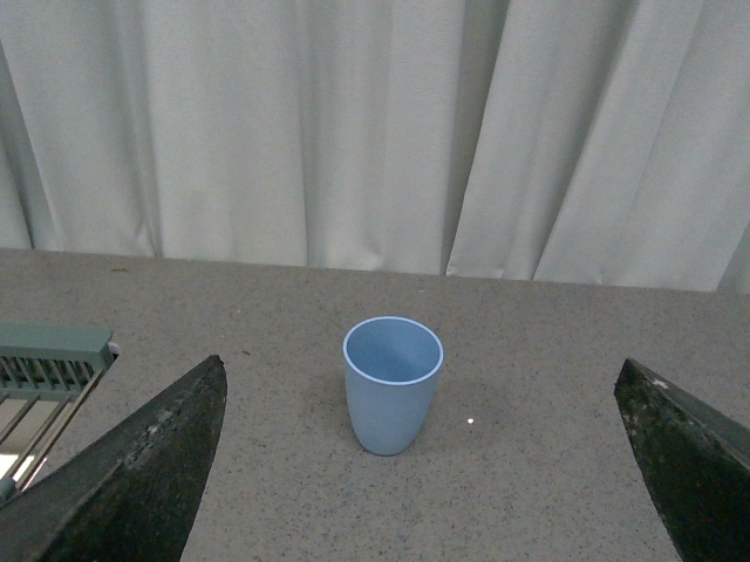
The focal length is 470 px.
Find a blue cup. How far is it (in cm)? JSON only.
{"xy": [391, 384], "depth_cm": 33.4}
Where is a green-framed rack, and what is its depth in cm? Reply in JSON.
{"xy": [48, 374], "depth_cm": 47.6}
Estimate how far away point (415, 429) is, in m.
0.388
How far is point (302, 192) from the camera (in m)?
0.603
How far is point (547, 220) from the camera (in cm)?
62.1
